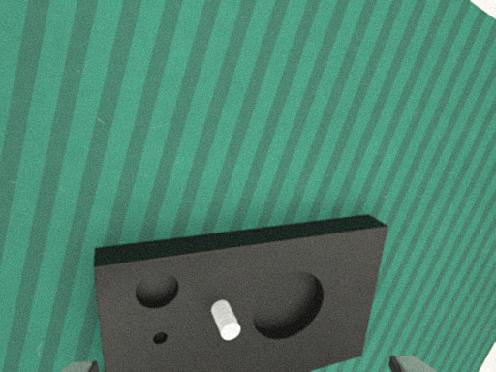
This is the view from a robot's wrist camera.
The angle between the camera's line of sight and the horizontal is 61°.
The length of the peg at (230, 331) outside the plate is 1.7 centimetres.
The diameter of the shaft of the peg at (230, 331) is 0.9 centimetres.
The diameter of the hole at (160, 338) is 0.7 centimetres.
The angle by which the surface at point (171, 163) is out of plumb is 90°.
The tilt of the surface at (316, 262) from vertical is 90°.
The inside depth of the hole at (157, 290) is 0.6 centimetres.
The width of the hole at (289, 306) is 4.5 centimetres.
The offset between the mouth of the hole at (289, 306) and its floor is 0.9 centimetres.
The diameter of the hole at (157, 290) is 2.0 centimetres.
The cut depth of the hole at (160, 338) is 0.4 centimetres.
